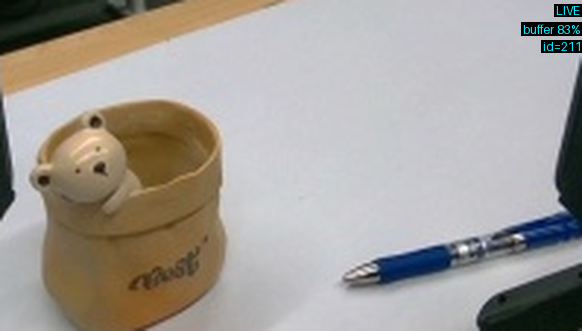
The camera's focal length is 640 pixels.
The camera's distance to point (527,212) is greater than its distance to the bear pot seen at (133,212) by 0.12 metres.
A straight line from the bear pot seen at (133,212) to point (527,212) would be 0.23 metres long.
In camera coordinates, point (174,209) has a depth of 0.26 metres.
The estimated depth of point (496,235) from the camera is 0.34 metres.
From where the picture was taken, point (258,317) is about 0.30 metres away.
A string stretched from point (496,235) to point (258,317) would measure 0.13 metres.
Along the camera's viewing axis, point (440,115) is 0.45 metres out.
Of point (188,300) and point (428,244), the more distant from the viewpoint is point (428,244).
